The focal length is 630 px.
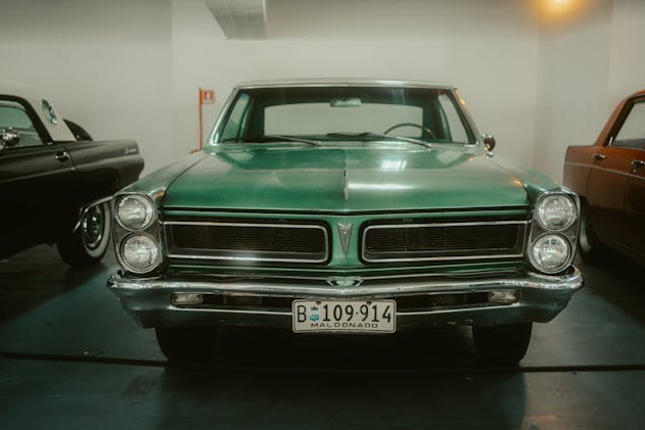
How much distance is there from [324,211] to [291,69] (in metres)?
7.92

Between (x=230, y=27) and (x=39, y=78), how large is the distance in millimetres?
3329

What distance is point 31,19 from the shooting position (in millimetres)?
9958

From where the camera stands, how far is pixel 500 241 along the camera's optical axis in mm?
2424

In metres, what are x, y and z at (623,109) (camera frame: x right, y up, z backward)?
(2.19, 0.77, -4.52)

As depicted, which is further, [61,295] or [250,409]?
[61,295]

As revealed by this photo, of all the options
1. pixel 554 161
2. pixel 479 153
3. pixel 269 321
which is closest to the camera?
pixel 269 321

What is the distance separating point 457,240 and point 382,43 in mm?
7928

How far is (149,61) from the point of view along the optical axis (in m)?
10.1

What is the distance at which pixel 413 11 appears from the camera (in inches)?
387

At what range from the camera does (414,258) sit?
2381mm

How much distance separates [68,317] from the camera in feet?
12.4

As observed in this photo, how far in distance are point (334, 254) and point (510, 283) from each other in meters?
0.66

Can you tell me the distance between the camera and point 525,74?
9.90 metres

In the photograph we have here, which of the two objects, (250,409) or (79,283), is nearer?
(250,409)

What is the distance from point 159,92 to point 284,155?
771 centimetres

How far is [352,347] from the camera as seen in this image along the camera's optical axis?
10.2 ft

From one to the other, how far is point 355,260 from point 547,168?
7830mm

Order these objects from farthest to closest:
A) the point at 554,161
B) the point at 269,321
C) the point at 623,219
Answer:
the point at 554,161 → the point at 623,219 → the point at 269,321

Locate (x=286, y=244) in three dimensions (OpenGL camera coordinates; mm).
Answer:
(-135, -112, -2392)

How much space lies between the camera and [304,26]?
32.2 ft

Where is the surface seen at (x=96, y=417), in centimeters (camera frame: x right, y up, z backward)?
(-87, -78, -246)

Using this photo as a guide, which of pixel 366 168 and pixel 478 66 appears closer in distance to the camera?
pixel 366 168
